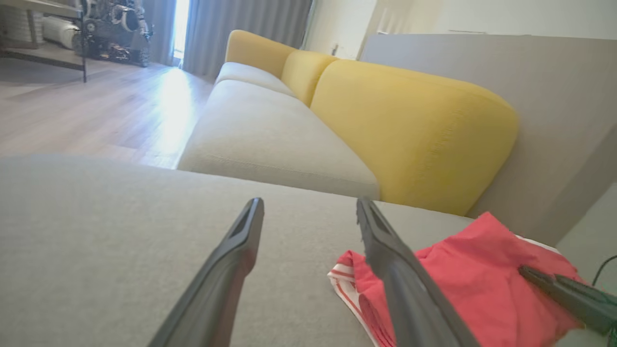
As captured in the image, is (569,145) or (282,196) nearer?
(282,196)

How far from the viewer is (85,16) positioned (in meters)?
2.235

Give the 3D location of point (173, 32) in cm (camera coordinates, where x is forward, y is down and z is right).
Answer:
(286.7, -189.8, -168.2)

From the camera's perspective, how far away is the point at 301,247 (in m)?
0.286

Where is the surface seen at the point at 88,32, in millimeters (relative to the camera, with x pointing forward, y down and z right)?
(2136, -1469, -2121)

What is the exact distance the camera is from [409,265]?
7.1 cm

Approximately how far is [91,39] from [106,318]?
3196 millimetres

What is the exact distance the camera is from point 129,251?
216mm

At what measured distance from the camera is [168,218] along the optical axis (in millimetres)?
267

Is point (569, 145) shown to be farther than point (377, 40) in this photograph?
No

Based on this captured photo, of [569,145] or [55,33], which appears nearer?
[569,145]

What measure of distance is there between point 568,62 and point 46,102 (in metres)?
2.184

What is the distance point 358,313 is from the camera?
226 mm

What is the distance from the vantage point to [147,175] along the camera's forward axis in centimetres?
33.8

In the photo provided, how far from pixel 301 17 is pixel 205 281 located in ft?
12.650

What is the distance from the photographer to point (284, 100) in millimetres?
1253

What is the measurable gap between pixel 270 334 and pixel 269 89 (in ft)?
4.731

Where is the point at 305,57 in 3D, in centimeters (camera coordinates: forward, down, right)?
(189.2, -102.7, -2.4)

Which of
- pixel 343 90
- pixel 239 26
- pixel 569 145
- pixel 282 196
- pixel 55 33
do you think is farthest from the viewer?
pixel 239 26

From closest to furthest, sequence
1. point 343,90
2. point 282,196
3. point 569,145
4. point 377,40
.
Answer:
1. point 282,196
2. point 569,145
3. point 343,90
4. point 377,40

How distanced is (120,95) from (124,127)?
1.979ft

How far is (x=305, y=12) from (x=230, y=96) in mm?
2918

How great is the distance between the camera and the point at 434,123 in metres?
0.634
